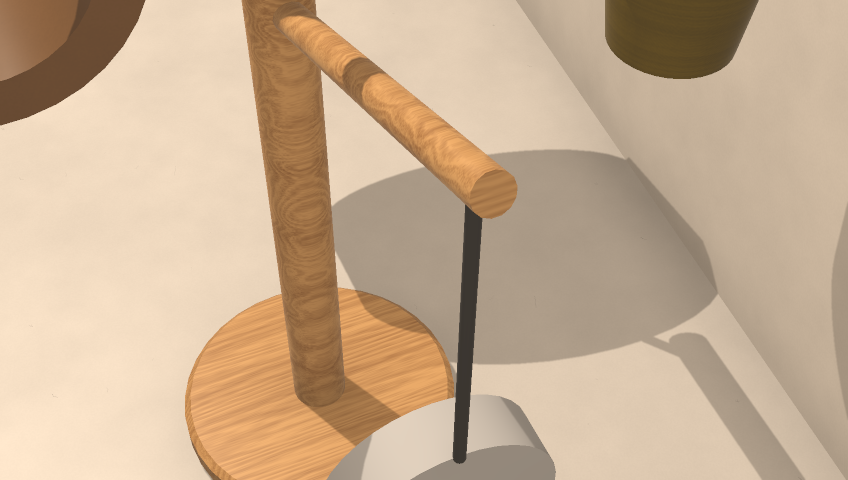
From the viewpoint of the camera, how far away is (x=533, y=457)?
1.078ft

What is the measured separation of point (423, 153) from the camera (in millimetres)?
240

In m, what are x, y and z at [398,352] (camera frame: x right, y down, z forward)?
(-0.012, 0.052, 0.512)

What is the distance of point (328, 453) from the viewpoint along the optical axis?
0.475 m

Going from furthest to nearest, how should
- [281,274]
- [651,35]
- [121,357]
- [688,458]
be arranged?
[121,357], [688,458], [281,274], [651,35]

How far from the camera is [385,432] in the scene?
1.040 feet

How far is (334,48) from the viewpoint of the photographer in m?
0.294

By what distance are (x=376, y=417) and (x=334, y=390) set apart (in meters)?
0.022

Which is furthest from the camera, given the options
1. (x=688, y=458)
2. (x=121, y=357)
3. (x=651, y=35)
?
(x=121, y=357)

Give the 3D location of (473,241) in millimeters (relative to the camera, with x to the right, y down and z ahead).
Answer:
(11, 0, 241)

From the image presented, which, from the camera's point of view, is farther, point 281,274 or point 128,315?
point 128,315

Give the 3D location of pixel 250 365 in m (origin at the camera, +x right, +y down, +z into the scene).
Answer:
(-0.079, 0.057, 0.506)

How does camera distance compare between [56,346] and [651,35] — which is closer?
[651,35]

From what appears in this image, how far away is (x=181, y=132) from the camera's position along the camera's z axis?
0.634 metres

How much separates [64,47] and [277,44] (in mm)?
63

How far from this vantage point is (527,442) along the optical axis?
1.061 feet

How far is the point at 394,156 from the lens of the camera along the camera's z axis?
24.47 inches

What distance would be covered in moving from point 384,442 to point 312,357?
15.3 centimetres

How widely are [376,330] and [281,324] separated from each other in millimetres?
45

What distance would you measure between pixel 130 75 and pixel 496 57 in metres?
0.223

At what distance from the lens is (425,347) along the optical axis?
51.4 centimetres

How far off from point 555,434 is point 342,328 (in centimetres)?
11.0
